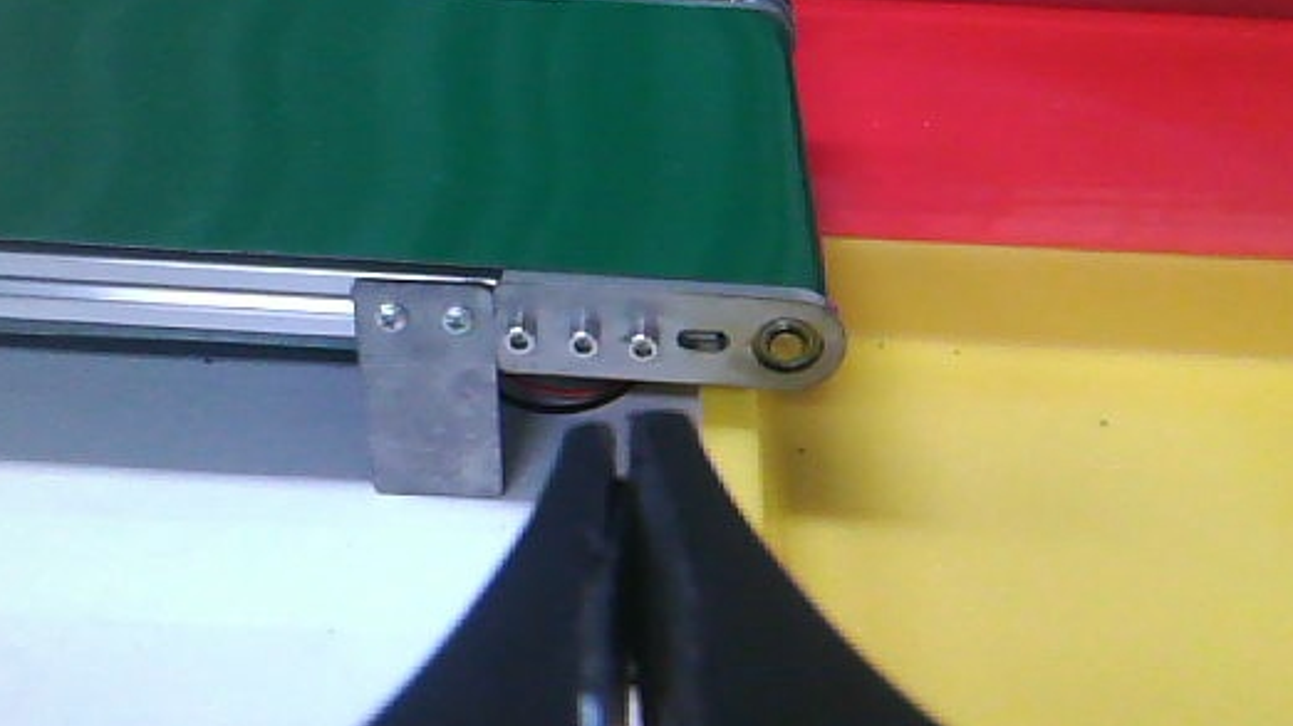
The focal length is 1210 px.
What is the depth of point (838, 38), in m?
0.536
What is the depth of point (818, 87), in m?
0.500
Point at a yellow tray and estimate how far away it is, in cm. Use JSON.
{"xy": [1071, 558], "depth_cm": 30.2}
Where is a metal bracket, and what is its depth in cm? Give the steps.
Position in the image: (439, 385)
Endpoints: (366, 392), (497, 384)
Size in the image = √((497 − 366)² + (392 − 384)²) = 131 px
Physical size ≈ 3.3 cm
Depth = focal length × physical size ÷ size in the image = 1210 × 3.3 ÷ 131 = 30.5 cm
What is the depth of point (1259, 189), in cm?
44.2
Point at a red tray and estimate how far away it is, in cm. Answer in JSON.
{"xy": [1071, 112], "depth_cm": 48.5}
